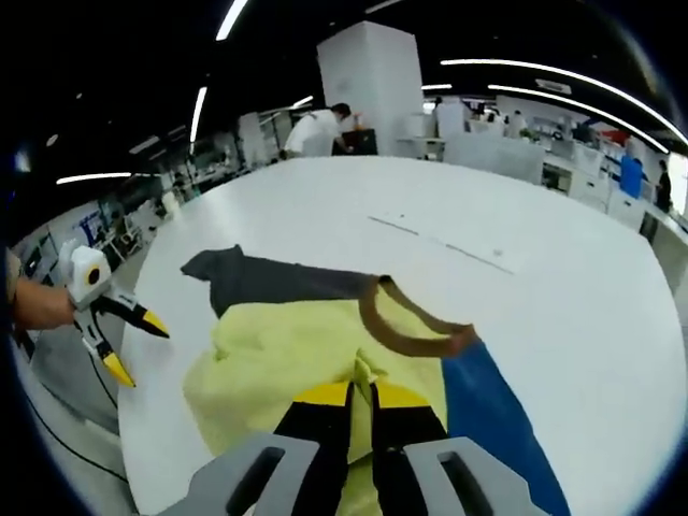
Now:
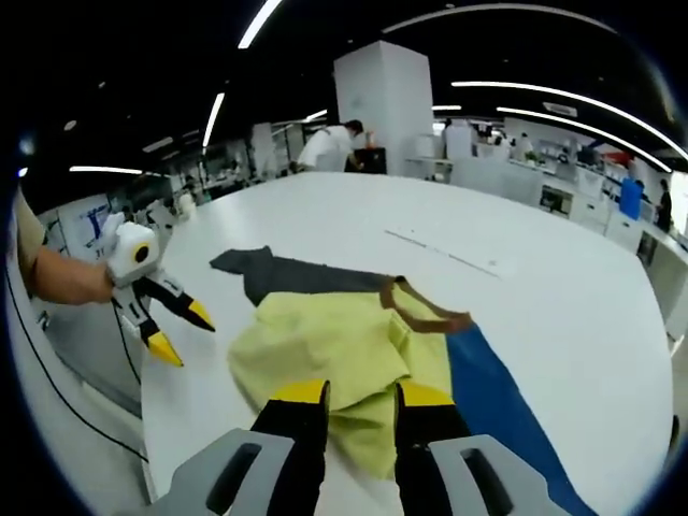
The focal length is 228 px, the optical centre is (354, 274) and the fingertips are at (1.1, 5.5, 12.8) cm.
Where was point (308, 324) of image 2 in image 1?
[274, 343]
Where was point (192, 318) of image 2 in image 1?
[149, 328]
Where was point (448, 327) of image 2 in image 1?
[446, 346]
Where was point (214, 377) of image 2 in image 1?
[174, 397]
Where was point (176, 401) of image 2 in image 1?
[142, 424]
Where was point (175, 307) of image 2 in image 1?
[132, 320]
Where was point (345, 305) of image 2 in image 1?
[317, 318]
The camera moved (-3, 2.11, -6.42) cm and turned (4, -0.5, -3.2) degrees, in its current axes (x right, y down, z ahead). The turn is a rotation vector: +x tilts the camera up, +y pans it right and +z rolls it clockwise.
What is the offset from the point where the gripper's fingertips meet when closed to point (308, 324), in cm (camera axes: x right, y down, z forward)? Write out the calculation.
In image 1: (274, 343)
Lens distortion: too large to triangulate
Depth by eye ≈ 25.4 cm
Right of the camera = (x - centre x) × depth / focal length = (308 - 354) × 25.4 / 228 = -5.1 cm
Down from the camera = (y - centre y) × depth / focal length = (324 - 274) × 25.4 / 228 = 5.6 cm
Offset = (right, down, depth) - fingertips = (-5.1, 5.6, 25.4) - (1.1, 5.5, 12.8) = (-6.2, 0.1, 12.6) cm
Would the fingertips close on that exact spot? no
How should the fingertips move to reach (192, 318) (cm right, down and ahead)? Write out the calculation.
In image 1: (149, 328)
Lens distortion: too large to triangulate
Depth by eye ≈ 24.2 cm
Right of the camera ≈ -21.2 cm
Down from the camera ≈ 5.8 cm
Offset = (right, down, depth) - fingertips = (-21.2, 5.8, 24.2) - (1.1, 5.5, 12.8) = (-22.3, 0.3, 11.4) cm
Would the fingertips close on that exact spot? no
